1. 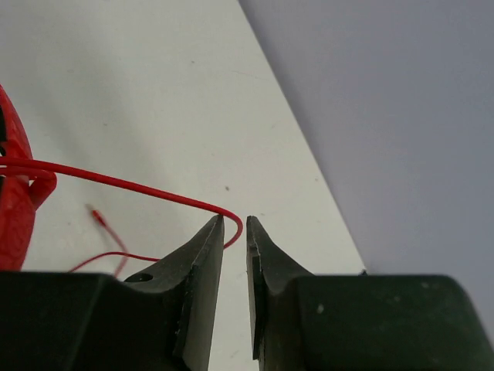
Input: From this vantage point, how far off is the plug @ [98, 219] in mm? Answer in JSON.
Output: {"answer_mm": 343}
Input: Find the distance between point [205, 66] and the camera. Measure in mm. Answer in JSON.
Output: {"answer_mm": 484}
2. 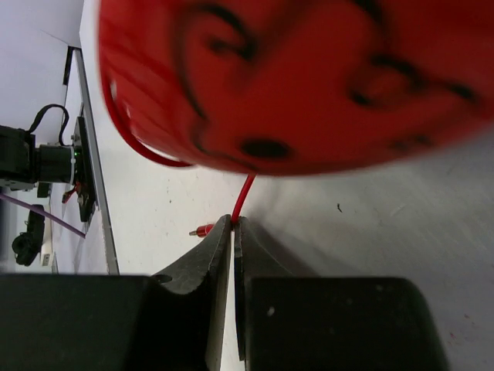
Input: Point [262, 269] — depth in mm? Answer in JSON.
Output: {"answer_mm": 83}
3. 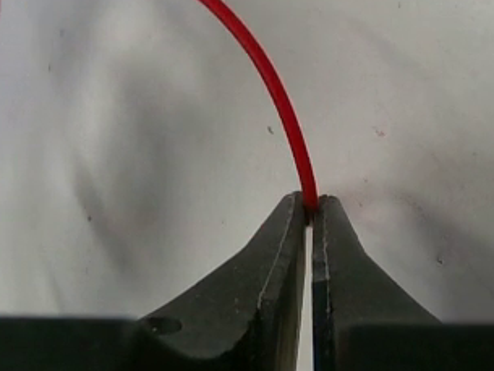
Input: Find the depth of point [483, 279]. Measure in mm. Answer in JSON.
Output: {"answer_mm": 143}
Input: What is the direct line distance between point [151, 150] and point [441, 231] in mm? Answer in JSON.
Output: {"answer_mm": 158}
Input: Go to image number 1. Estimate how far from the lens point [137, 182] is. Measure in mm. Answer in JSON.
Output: {"answer_mm": 379}
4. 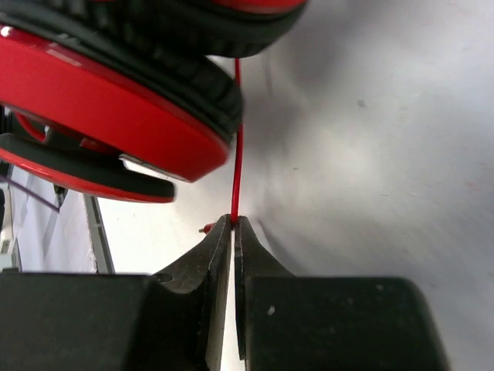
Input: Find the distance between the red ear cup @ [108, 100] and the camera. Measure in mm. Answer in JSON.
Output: {"answer_mm": 72}
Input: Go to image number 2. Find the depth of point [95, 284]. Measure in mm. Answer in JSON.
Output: {"answer_mm": 34}
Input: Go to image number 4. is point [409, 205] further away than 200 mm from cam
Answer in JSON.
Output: {"answer": false}
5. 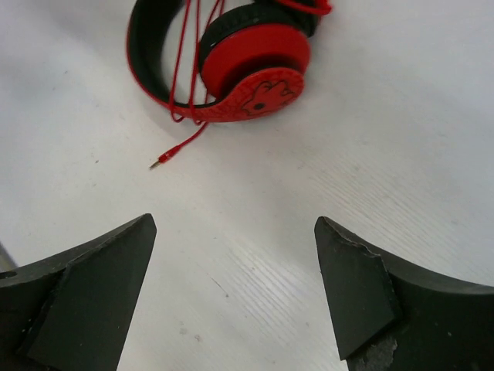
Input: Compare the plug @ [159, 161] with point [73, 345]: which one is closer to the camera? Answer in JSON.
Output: {"answer": "point [73, 345]"}
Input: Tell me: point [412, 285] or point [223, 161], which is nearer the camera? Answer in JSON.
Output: {"answer": "point [412, 285]"}
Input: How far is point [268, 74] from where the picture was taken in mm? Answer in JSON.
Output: {"answer_mm": 207}
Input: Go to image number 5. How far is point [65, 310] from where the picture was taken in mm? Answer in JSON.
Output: {"answer_mm": 76}
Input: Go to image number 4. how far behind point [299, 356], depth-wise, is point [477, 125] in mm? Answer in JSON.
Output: {"answer_mm": 65}
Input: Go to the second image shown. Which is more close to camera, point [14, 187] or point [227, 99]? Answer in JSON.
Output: {"answer": "point [227, 99]"}
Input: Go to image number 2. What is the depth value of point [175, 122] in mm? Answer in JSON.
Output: {"answer_mm": 78}
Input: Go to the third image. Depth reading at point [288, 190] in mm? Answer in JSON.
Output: {"answer_mm": 203}
